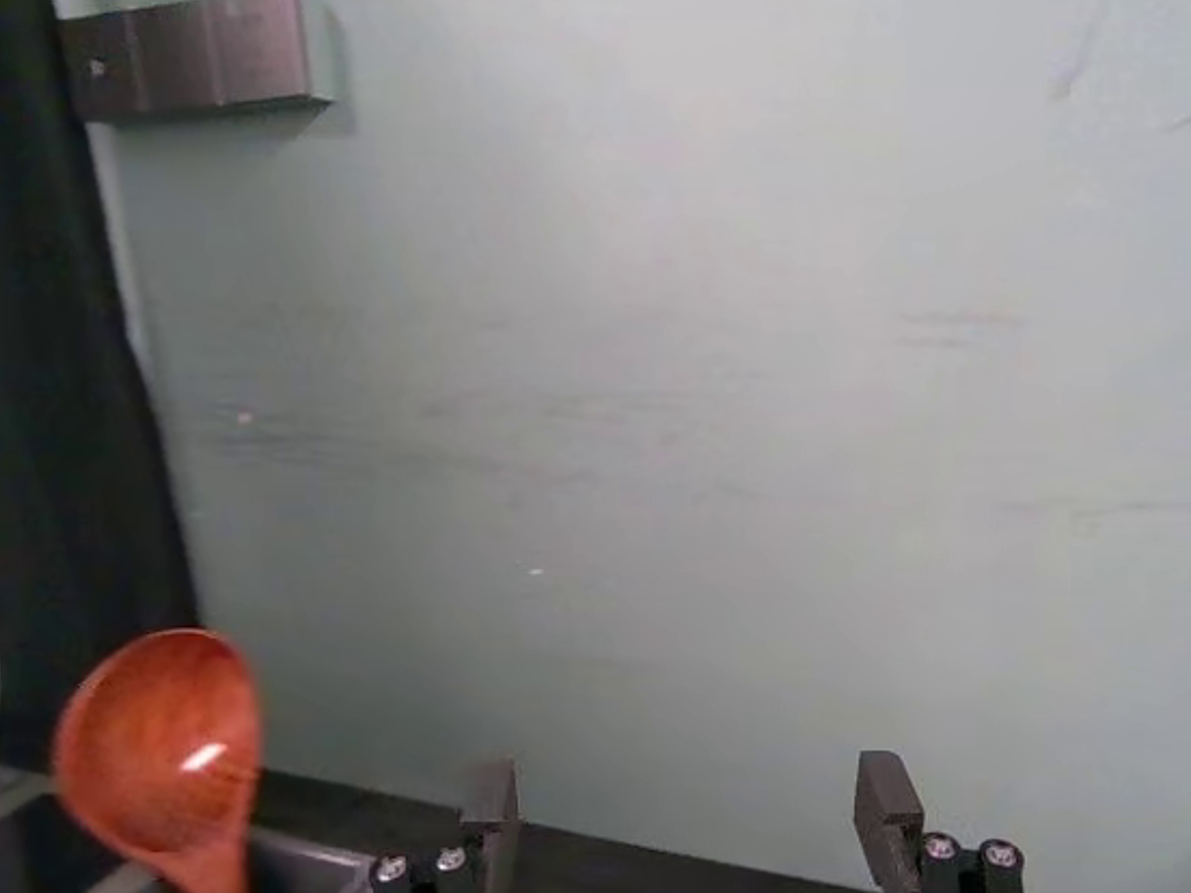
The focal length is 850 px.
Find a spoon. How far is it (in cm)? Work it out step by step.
Position in the image: (158, 738)
Endpoints: (63, 801), (253, 799)
Apparent span = √((253 - 63)² + (801 - 799)²) = 190 px
Physical span ≈ 5.4 cm
Depth = focal length × physical span / apparent span = 850 × 5.4 / 190 = 24.2 cm
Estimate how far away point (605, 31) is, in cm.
66.8
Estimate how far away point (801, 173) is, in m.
0.655
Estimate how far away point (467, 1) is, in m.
0.693
